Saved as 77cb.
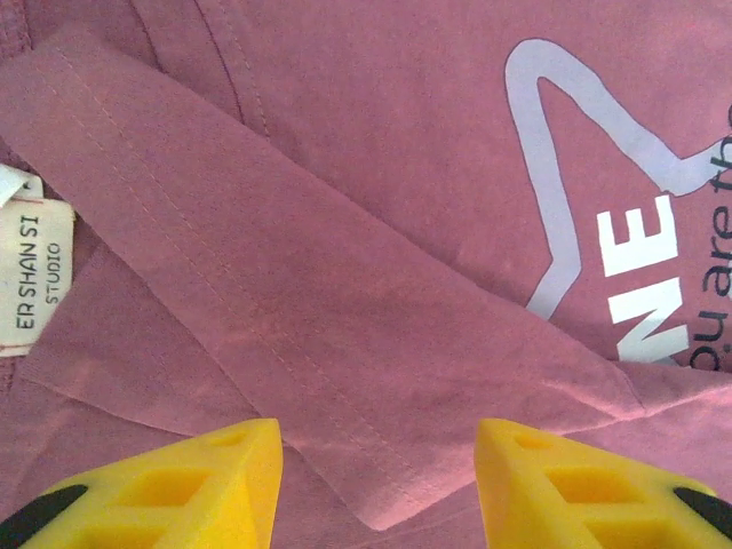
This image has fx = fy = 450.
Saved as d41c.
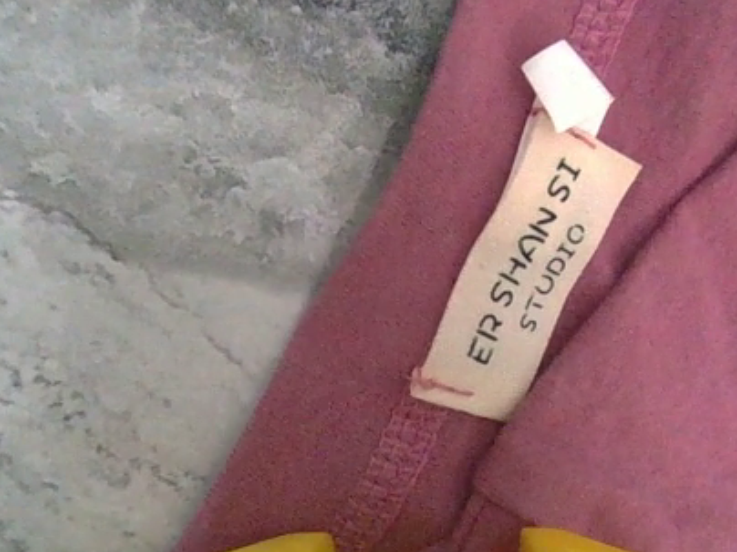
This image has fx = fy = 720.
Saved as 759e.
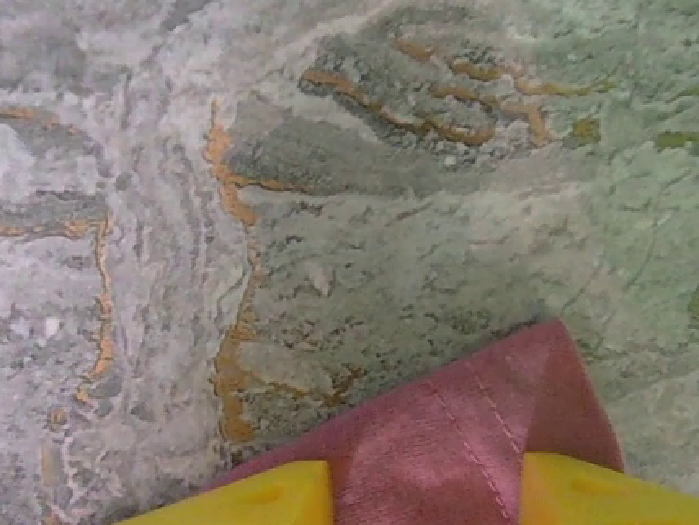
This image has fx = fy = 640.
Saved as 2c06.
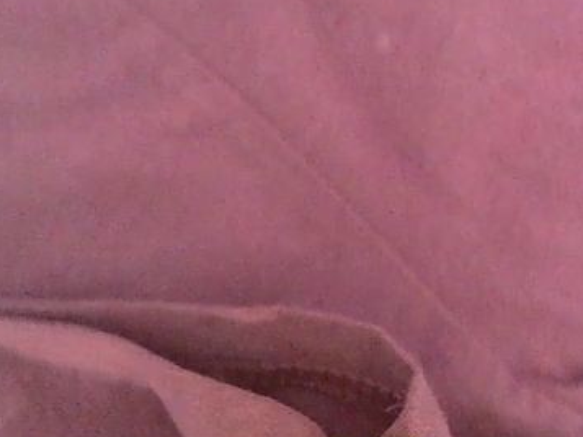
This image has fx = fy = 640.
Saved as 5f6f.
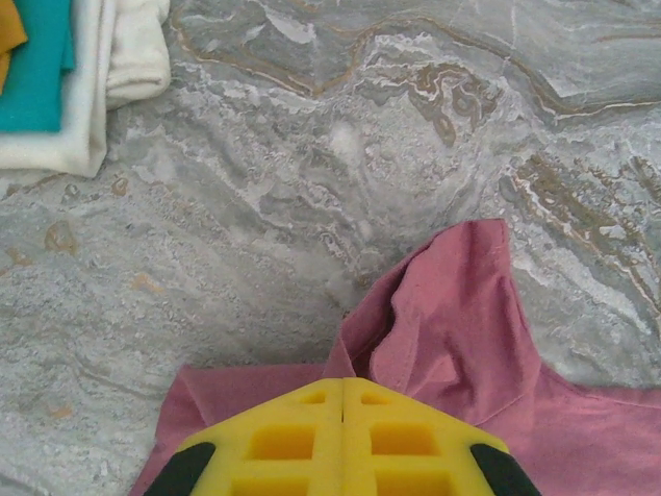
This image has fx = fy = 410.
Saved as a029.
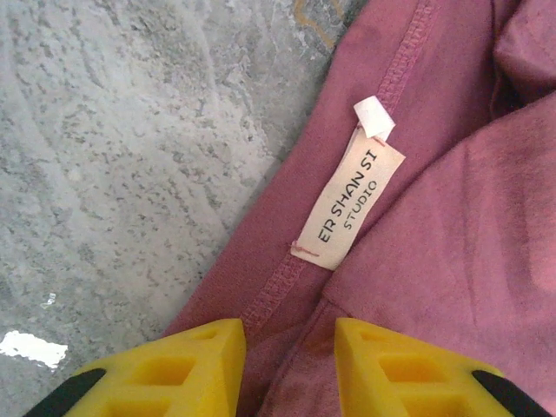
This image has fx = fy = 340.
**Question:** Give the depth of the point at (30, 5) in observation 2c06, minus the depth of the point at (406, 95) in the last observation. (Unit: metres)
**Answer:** 0.037m

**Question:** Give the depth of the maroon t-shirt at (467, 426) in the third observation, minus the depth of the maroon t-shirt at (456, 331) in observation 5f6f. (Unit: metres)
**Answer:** -0.104m

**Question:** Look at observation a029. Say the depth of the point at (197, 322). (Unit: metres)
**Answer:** 0.088m

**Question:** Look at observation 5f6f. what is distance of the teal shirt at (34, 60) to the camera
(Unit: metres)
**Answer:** 0.165m

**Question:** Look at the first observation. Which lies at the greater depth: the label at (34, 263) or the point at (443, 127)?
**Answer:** the point at (443, 127)

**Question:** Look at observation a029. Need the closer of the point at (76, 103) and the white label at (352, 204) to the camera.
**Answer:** the point at (76, 103)

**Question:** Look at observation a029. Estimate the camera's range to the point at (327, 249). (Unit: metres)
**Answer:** 0.098m

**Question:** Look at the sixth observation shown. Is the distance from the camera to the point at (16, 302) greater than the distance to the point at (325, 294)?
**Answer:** no

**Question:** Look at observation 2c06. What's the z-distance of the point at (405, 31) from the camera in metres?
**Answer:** 0.143m

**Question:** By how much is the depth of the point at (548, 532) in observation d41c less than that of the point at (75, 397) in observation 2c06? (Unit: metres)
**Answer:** 0.041m

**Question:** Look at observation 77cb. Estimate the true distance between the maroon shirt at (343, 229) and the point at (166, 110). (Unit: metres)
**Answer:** 0.058m

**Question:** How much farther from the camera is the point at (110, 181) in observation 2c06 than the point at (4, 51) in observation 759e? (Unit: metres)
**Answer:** 0.046m

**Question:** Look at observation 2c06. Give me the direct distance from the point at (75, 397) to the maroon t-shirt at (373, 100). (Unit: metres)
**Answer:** 0.085m

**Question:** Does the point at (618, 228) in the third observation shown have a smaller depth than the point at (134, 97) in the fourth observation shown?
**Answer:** yes

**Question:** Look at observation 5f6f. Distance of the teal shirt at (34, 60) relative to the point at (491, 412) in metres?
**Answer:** 0.248m

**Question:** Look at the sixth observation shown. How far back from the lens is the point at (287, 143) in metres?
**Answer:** 0.093m

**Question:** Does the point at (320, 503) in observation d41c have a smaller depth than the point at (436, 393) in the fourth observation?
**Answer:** yes

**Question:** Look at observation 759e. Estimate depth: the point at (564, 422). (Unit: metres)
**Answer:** 0.090m

